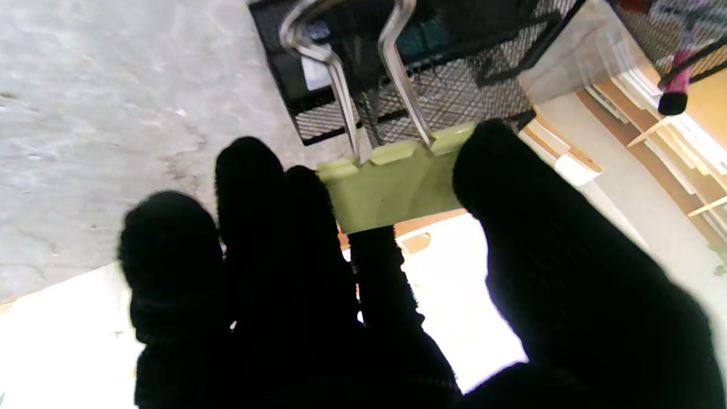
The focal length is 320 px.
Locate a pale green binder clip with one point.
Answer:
(394,192)

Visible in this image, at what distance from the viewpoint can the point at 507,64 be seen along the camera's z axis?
0.851 feet

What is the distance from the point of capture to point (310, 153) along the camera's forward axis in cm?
37.1

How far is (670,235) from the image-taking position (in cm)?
38.1

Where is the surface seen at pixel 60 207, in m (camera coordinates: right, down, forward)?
(-0.286, 0.003, 0.290)

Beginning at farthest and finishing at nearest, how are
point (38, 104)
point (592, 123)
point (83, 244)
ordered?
point (592, 123)
point (83, 244)
point (38, 104)

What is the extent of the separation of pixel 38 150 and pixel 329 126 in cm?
20.8

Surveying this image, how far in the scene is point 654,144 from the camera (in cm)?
43.2

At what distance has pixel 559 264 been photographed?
0.07 metres

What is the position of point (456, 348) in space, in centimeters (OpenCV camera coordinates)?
(10.6, 16.4, 36.1)

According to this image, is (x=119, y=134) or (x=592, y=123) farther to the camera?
(x=592, y=123)

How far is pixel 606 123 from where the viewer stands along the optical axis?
1.500ft

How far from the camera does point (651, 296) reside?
0.06m

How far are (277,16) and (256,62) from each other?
39 mm

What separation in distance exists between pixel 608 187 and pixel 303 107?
0.41 meters

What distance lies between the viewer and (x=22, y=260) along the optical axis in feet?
1.19

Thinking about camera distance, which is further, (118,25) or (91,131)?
(91,131)

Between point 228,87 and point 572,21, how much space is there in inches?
12.48
